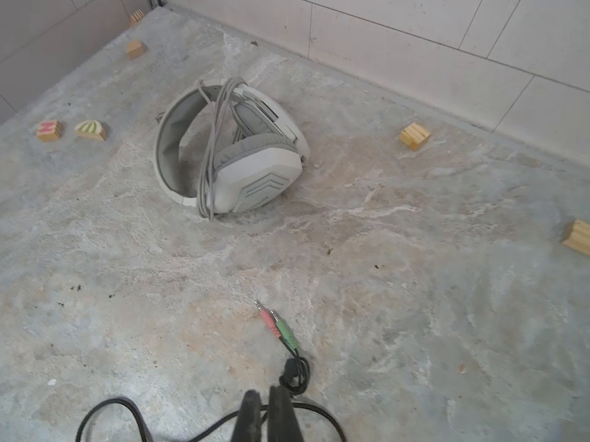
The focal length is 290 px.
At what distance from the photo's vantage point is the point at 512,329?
1.109 ft

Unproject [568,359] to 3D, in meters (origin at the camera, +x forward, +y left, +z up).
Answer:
(0.326, -0.279, -0.134)

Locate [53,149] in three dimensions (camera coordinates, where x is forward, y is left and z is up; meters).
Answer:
(0.454, 0.399, 0.111)

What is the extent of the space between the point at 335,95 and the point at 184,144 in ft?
0.850

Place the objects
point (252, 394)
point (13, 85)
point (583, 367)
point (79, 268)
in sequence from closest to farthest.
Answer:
point (252, 394)
point (583, 367)
point (79, 268)
point (13, 85)

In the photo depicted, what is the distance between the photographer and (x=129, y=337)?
1.054 ft

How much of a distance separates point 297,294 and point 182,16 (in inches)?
23.96

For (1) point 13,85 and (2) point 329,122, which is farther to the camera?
(1) point 13,85

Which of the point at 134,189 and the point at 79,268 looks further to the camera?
the point at 134,189

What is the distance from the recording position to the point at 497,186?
0.426m

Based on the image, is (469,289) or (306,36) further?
(306,36)

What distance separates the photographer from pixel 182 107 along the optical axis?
1.325 feet

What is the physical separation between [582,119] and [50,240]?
0.723 m

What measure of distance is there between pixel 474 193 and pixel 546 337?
0.173 meters

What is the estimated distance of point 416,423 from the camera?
0.292 metres

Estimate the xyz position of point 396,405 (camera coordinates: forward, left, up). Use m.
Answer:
(0.299, -0.100, -0.175)

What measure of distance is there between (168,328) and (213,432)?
0.381 ft

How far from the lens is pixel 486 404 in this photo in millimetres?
302

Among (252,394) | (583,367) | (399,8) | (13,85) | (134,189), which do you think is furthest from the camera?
(13,85)

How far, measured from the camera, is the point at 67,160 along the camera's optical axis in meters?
0.444

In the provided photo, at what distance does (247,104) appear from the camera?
0.379 meters

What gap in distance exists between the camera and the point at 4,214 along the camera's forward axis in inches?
15.61

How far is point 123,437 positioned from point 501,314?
16.65 inches
